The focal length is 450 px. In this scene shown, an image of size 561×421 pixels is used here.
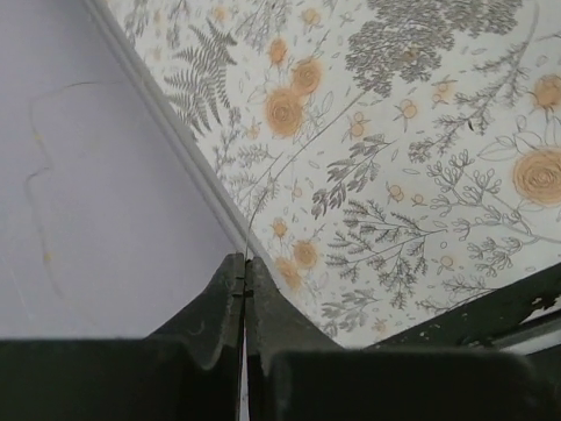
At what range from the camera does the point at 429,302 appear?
1.295 ft

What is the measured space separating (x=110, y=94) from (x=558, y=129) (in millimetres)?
504

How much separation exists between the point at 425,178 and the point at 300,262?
160 millimetres

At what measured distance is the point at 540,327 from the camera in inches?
14.01

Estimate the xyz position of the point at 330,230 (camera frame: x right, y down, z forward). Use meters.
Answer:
(0.047, 0.019, 0.435)

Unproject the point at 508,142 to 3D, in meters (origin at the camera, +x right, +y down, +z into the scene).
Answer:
(0.158, -0.048, 0.324)

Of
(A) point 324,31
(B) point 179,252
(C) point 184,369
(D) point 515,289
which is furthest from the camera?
(B) point 179,252

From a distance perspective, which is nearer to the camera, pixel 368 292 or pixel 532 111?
pixel 532 111

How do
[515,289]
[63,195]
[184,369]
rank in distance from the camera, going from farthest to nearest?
[63,195], [515,289], [184,369]

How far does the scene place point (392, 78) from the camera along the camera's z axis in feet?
1.180

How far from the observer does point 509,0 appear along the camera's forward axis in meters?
0.300

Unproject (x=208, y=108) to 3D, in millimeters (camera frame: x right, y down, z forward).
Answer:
(-79, -111, 487)

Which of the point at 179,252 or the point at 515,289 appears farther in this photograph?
the point at 179,252

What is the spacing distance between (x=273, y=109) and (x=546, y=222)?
245mm

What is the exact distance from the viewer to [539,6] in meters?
0.291

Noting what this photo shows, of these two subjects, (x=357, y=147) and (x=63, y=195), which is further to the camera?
(x=63, y=195)

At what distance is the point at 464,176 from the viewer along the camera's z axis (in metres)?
0.348

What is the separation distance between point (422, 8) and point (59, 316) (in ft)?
1.323

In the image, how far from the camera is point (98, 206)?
1.615 feet

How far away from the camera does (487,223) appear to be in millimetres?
348

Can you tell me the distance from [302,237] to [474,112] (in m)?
0.199

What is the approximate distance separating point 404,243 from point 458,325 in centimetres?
8.0

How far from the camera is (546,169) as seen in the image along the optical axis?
315 millimetres
